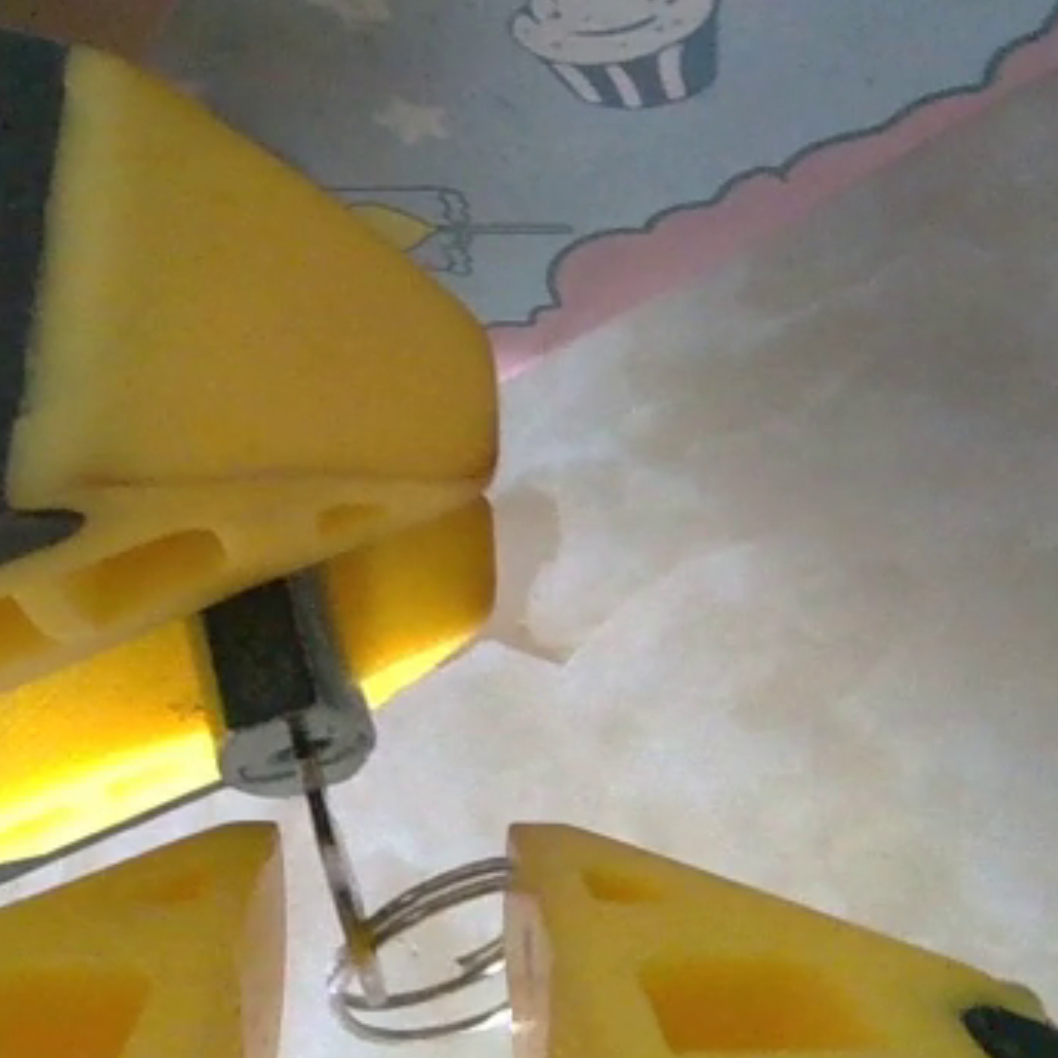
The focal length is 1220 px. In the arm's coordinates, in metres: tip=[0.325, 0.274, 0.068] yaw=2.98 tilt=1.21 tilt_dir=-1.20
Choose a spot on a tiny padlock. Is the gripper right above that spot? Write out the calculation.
Tiny padlock: at (282, 692)
Spot straight below the gripper: (397, 884)
Gap right in the picture ≈ 0.001 m
Gap up in the picture ≈ 0.013 m
Picture right, in the arm's axes = (cos(yaw), sin(yaw)) = (cos(2.98), sin(2.98)) = (-0.987, 0.161)
Picture up, in the arm's axes = (-sin(yaw), cos(yaw)) = (-0.161, -0.987)
Move = gap right · picture right + gap up · picture up = 0.001 · (-0.987, 0.161) + 0.013 · (-0.161, -0.987) = (-0.003, -0.013) m
New position = tip + move = (0.325, 0.274) + (-0.003, -0.013) = (0.322, 0.261) m
Length of the move = √((-0.003)² + (-0.013)²) = 0.013 m
Lined up (within 0.02 m)? 0.013 < 0.02, so yes
